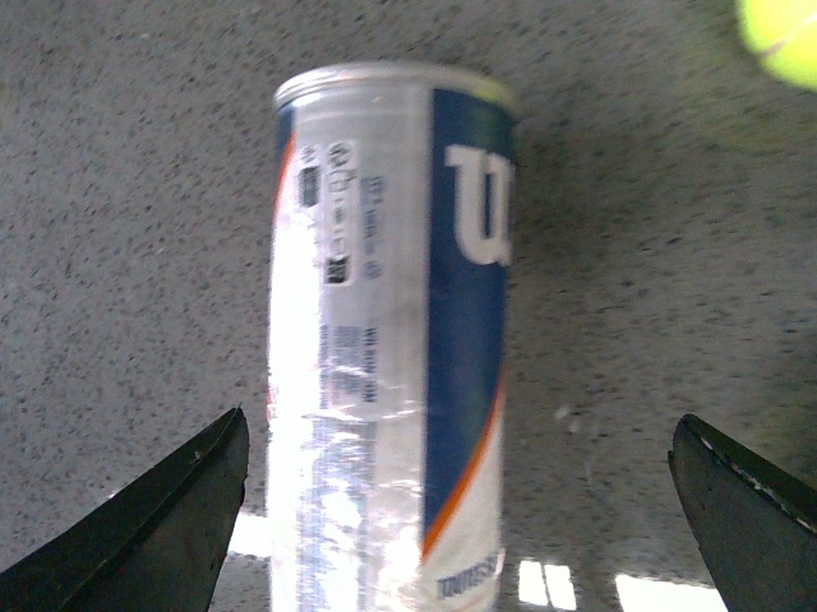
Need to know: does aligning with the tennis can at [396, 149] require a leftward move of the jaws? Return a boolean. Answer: True
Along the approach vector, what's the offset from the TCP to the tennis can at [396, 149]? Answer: Approx. 6 centimetres
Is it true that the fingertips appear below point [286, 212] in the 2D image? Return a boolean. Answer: True
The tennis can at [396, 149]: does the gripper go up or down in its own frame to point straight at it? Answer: Up
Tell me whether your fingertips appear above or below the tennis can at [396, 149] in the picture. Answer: Below
